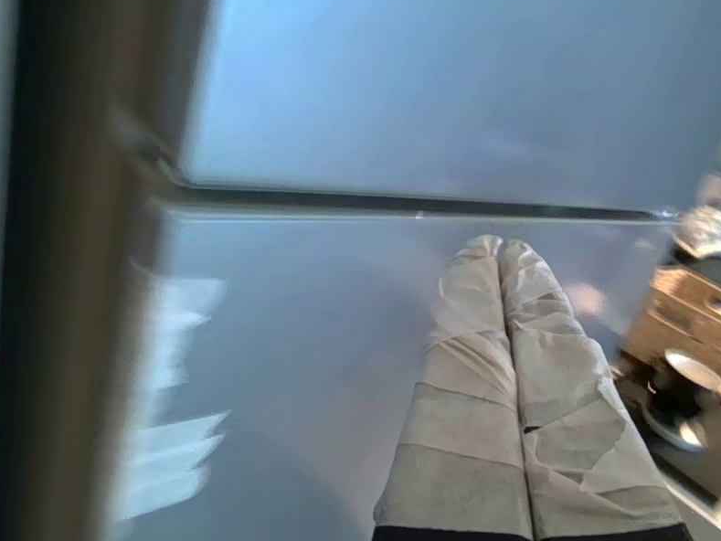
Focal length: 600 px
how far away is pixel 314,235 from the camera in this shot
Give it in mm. approximately 300 mm
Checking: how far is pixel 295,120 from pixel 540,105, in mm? approximately 175 mm
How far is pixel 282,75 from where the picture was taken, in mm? approximately 253 mm
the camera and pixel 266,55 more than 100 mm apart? yep
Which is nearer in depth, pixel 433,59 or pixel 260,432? pixel 433,59
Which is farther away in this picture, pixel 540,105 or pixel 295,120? pixel 540,105
